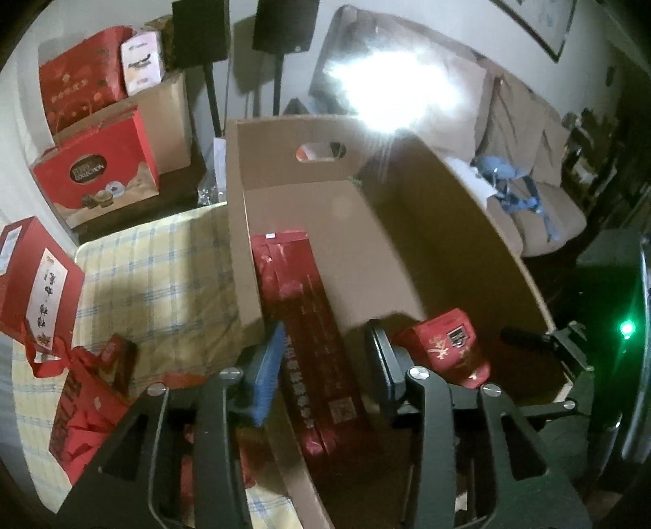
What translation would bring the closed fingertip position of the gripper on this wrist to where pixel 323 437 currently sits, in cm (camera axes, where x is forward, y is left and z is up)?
(4.2, 0.1, -10.5)

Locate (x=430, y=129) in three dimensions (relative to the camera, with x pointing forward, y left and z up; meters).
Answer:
(0.703, -0.351, 0.454)

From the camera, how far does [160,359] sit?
193 millimetres

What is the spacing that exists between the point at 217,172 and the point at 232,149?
35.5cm

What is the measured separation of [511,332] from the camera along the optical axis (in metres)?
0.173

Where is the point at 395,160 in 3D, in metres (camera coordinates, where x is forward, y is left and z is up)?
(0.322, -0.098, 0.148)

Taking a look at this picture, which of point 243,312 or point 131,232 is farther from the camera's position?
point 131,232

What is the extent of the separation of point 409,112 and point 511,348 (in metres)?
0.735

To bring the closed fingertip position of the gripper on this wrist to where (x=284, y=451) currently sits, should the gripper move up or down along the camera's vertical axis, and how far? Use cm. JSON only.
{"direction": "down", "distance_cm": 4.9}

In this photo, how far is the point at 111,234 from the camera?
250 millimetres

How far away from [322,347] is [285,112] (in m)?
0.932

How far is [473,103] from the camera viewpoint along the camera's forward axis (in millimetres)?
691

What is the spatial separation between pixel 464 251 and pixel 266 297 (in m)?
0.206

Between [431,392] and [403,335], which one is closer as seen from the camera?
[431,392]

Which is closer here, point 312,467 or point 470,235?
point 312,467

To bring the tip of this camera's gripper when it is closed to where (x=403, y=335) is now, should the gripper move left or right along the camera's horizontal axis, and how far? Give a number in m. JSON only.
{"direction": "right", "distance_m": 0.064}

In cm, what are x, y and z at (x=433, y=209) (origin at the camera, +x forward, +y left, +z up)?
(27.3, -12.8, 6.6)

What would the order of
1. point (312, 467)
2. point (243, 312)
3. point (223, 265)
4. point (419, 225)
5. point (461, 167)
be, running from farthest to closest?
point (461, 167)
point (419, 225)
point (223, 265)
point (312, 467)
point (243, 312)

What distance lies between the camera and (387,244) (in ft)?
0.992

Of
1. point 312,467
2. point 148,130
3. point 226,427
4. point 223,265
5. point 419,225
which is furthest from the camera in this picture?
point 148,130

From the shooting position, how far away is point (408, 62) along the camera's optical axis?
1.812 feet

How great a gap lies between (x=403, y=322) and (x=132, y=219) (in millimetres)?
625

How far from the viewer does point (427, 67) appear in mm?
573

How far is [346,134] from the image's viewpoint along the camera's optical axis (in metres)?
0.291

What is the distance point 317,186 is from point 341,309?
18.0 cm

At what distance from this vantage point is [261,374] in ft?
0.269

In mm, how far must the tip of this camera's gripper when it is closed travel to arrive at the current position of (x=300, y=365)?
91
